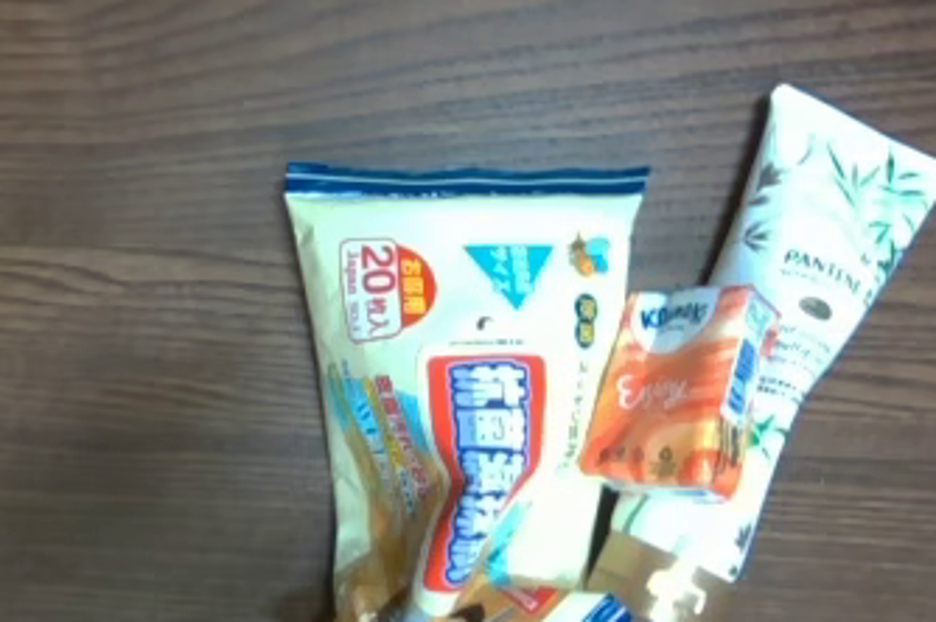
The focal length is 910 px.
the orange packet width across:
5.0 cm.
